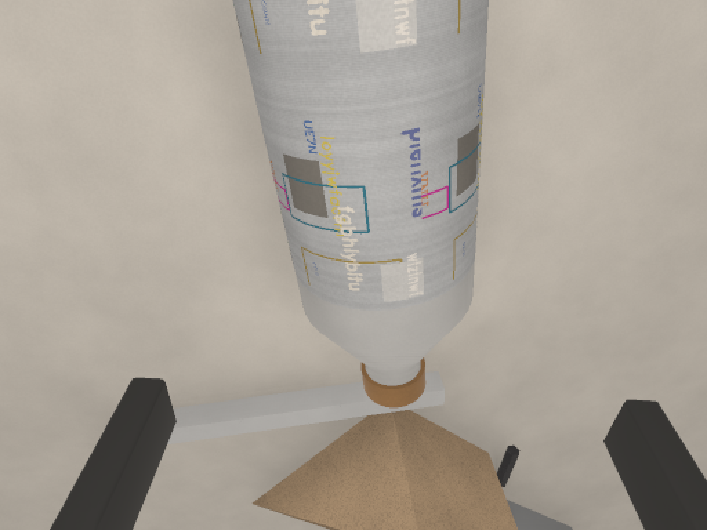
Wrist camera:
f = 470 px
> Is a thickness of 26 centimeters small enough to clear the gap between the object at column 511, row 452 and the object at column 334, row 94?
no
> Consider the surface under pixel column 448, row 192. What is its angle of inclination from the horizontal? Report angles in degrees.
29
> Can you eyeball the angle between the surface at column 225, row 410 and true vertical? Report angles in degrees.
0
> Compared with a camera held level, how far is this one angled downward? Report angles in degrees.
54
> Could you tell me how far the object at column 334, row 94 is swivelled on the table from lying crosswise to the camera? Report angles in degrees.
84
